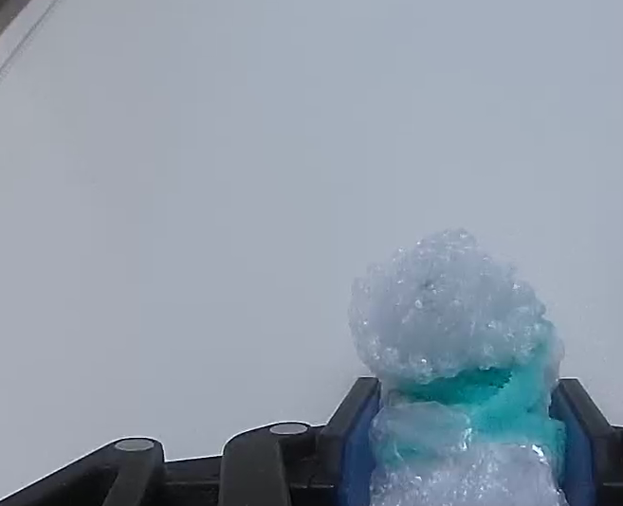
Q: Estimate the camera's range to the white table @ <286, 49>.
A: From where the picture was taken, the white table @ <286, 49> is about 283 mm away.
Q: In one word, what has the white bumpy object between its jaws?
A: Gripper
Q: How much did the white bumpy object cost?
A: I can't tell its price from the photo.
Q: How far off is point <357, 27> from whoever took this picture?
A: The camera depth at point <357, 27> is 287 mm.
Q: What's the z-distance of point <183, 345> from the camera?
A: The distance between the lens and point <183, 345> is 203 mm.
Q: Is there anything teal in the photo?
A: Yes, there is a teal band around the middle of the white bumpy object.
